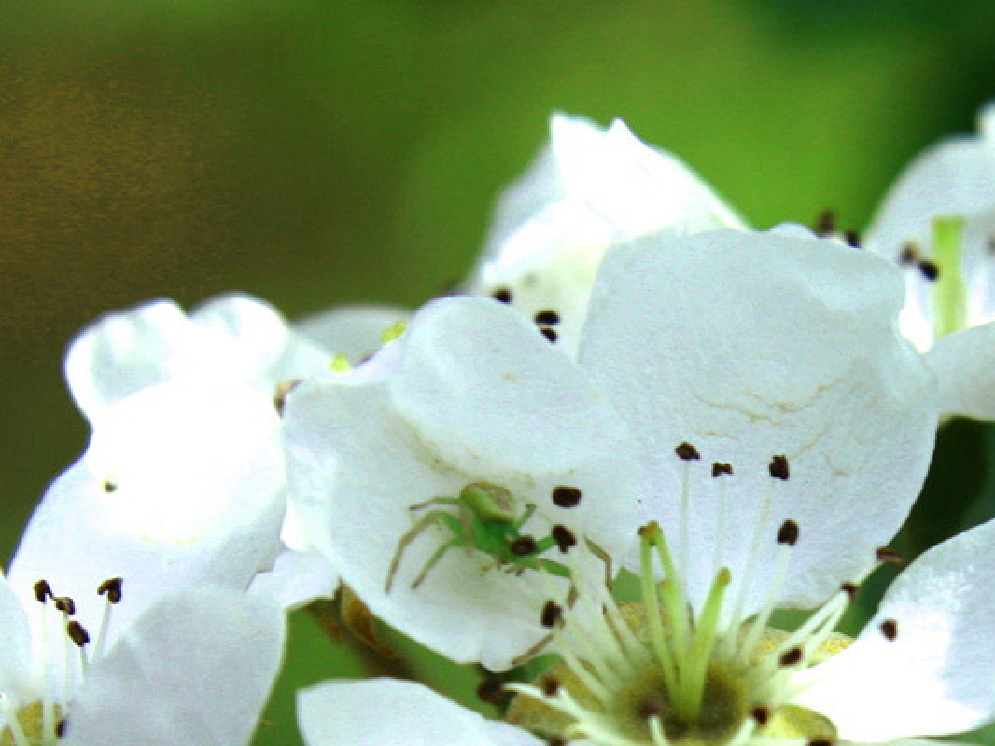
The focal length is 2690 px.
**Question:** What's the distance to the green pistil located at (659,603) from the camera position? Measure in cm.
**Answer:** The green pistil located at (659,603) lies at roughly 10.8 centimeters from the camera.

